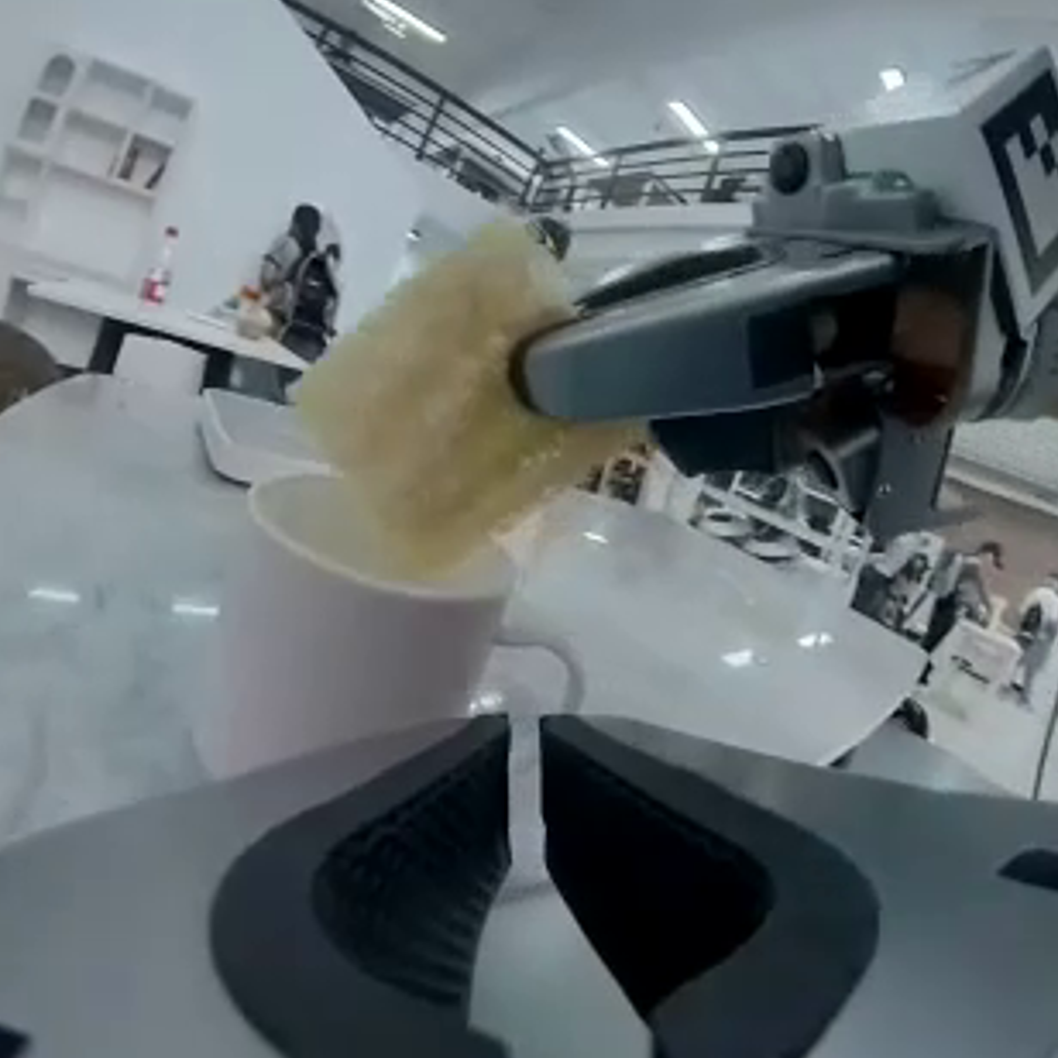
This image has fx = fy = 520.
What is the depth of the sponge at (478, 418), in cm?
13.1
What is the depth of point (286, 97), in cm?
266.3
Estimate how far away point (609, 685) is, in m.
0.30
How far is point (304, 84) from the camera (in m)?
2.70
